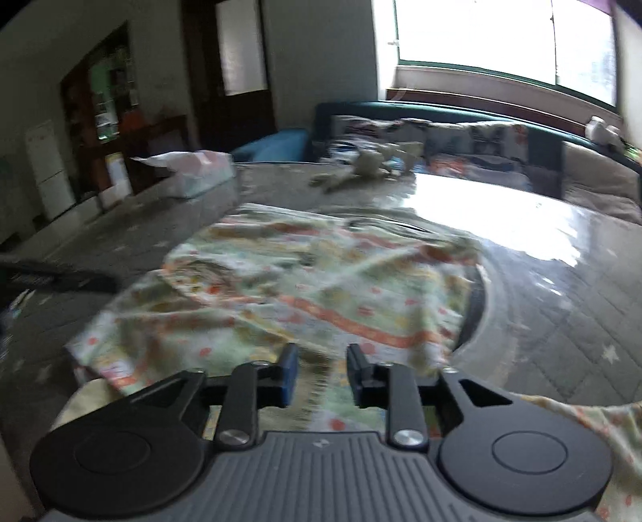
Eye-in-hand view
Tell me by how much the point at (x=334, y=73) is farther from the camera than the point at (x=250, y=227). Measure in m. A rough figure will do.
1.26
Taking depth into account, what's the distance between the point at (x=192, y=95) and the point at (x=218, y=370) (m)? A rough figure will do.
2.73
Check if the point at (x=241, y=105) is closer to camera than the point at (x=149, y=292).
No
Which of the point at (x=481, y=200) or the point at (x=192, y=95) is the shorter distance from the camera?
point at (x=481, y=200)
